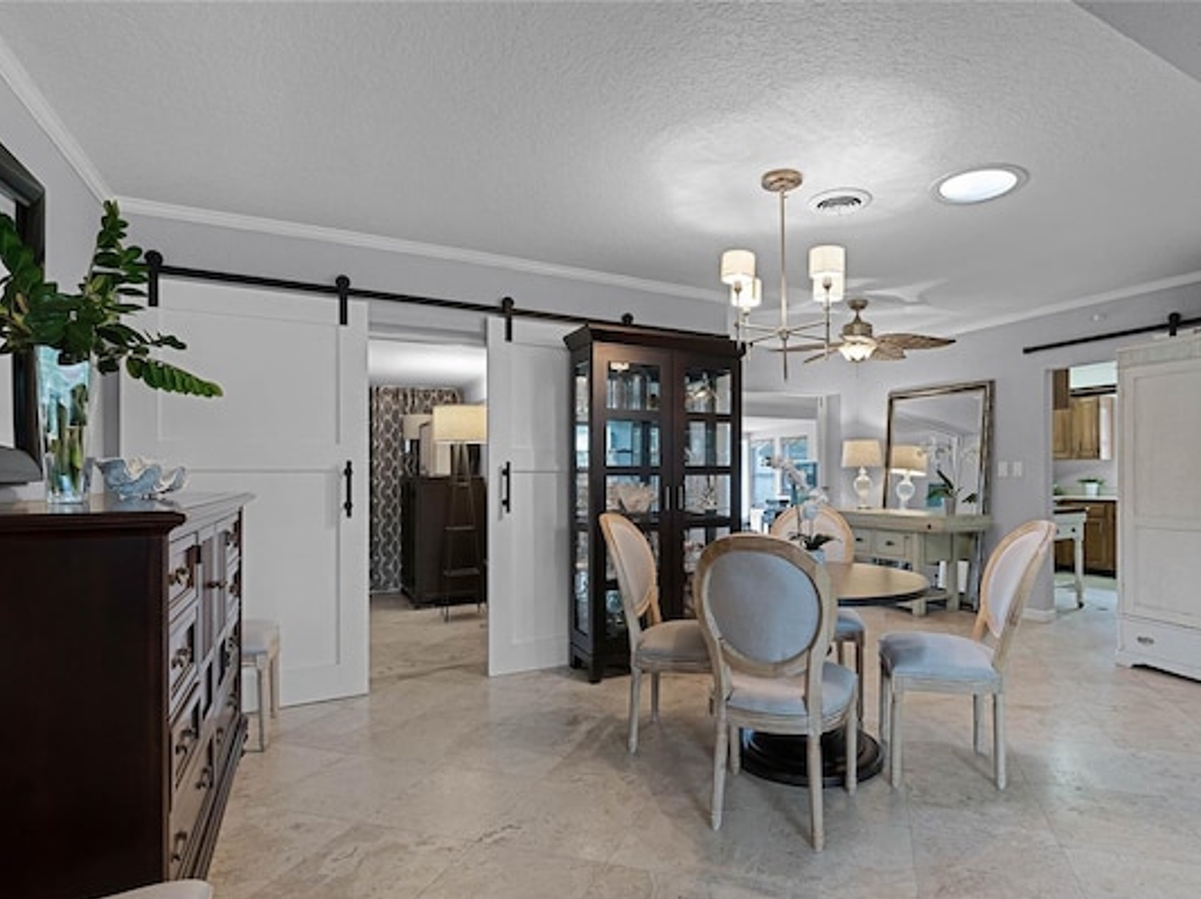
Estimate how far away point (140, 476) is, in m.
1.812
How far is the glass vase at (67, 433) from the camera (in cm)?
170.0
